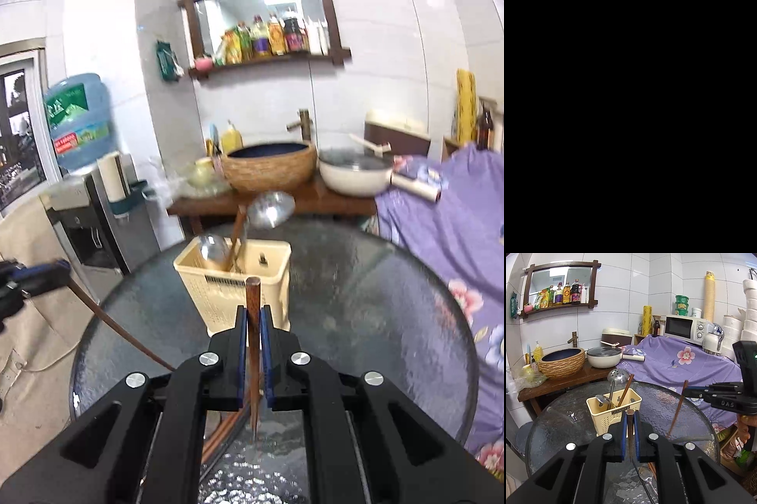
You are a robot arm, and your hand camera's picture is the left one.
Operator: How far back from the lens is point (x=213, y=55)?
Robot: Approximately 35.0 in.
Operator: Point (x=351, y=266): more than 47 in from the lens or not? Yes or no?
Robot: No.
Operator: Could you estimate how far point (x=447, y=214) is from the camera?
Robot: Approximately 21.3 in.
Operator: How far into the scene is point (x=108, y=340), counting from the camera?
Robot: Approximately 15.7 in.
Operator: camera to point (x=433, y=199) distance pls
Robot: Approximately 21.9 in.
